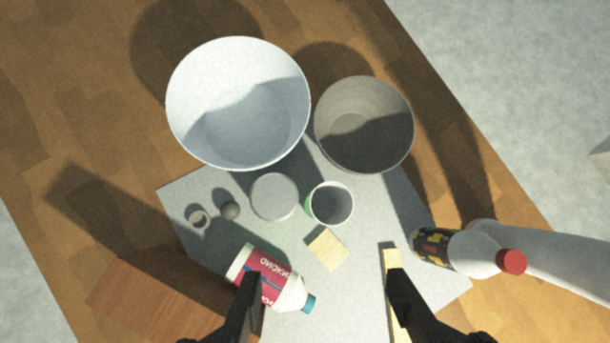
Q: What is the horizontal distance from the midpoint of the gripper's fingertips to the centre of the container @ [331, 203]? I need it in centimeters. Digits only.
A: 7.2
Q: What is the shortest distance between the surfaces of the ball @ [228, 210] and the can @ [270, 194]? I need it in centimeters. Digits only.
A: 2.7
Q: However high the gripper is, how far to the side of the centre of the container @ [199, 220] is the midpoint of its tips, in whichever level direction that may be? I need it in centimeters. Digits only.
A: 16.9
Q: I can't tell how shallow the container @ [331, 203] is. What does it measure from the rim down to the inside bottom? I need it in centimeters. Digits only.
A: 11.4
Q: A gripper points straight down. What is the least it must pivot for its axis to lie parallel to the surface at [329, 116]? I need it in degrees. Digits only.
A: 43
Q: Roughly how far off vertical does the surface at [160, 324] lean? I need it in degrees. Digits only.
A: 90
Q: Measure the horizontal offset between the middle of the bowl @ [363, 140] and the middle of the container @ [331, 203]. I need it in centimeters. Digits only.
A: 15.4
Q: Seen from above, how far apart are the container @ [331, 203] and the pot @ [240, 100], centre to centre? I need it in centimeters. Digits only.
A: 21.1
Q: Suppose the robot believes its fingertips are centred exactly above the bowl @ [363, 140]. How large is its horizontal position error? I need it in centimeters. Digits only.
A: 22.3
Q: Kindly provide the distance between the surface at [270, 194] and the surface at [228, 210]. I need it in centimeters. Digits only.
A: 10.7
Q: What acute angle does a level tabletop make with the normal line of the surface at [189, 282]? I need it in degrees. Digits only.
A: 0
